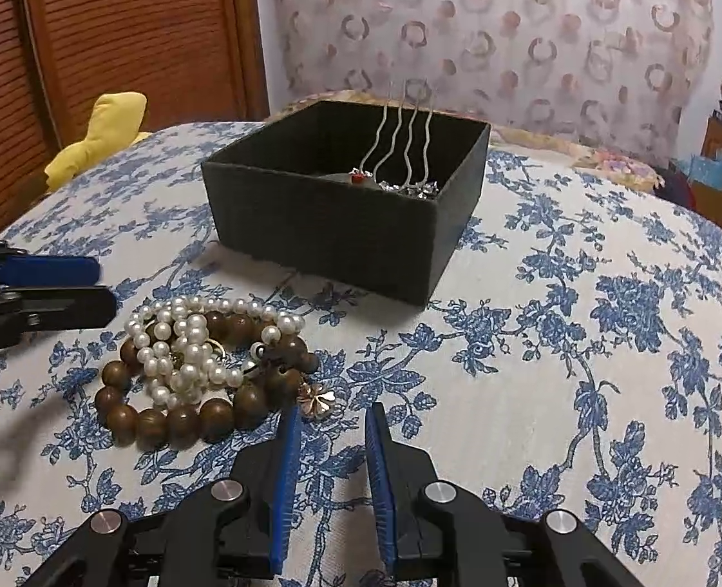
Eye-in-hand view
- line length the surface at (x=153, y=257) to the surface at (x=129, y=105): 55.0 cm
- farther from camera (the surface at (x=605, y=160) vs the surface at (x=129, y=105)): the surface at (x=605, y=160)
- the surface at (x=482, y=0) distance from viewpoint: 148.6 cm
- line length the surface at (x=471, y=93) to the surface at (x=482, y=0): 52.0 cm
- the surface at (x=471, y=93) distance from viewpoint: 182.4 cm
